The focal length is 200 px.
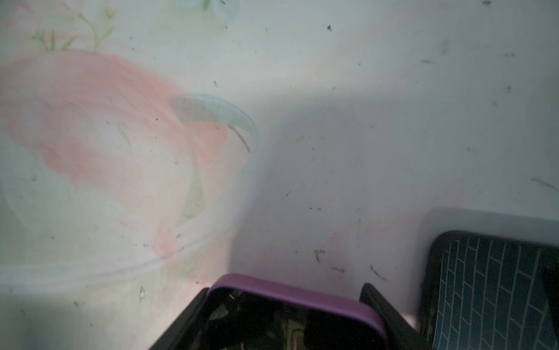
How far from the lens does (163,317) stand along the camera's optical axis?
117 mm

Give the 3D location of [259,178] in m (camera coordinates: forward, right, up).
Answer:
(0.108, -0.014, 0.002)

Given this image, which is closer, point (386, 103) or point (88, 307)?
point (386, 103)

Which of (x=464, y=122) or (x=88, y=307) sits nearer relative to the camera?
(x=464, y=122)

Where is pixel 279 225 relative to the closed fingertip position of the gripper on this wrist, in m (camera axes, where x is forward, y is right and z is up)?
(0.013, -0.001, 0.029)

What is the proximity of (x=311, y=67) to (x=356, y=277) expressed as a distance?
105 mm

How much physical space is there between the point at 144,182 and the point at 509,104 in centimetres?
19.4

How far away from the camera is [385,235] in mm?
100

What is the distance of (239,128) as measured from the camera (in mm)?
109

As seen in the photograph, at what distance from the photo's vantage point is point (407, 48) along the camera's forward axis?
98mm

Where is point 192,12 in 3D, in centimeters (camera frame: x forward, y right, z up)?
(11.1, -5.2, 9.1)

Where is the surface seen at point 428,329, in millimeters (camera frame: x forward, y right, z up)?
(91, 67, -63)

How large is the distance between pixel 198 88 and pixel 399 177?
0.117 meters

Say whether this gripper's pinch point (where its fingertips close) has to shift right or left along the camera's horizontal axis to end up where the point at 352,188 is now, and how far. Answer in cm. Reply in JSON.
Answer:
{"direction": "right", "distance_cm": 3.6}

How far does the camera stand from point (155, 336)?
0.118 m

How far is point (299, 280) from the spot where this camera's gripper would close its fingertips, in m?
0.015

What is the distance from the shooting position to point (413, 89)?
98 millimetres

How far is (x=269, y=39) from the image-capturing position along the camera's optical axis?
10.6cm

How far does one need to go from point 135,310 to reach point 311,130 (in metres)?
0.145

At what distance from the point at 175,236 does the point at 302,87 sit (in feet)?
0.352

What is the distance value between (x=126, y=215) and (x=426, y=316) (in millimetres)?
169

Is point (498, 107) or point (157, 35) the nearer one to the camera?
point (498, 107)

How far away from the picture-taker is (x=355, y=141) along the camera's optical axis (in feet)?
0.334

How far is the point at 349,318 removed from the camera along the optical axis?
0.238 feet

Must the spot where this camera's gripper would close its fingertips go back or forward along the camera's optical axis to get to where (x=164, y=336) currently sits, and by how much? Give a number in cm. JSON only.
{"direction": "back", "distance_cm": 3.4}
